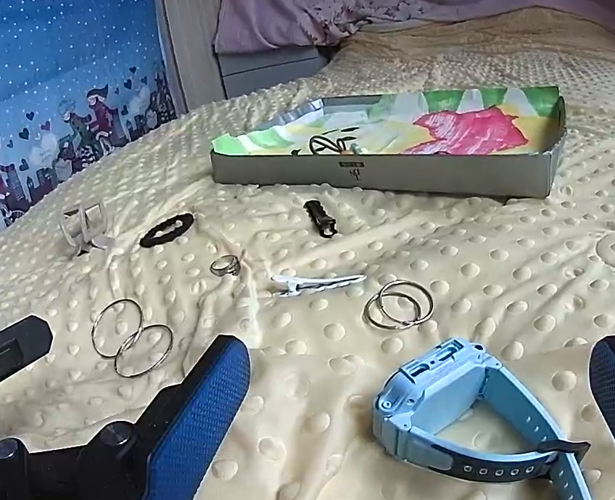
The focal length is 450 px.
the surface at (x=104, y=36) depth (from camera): 107.3 cm
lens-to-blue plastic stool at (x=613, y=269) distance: blue plastic stool not found
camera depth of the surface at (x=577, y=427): 14.4 cm
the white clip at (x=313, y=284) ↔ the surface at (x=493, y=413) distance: 13.9 cm
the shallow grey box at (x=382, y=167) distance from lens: 35.9 cm
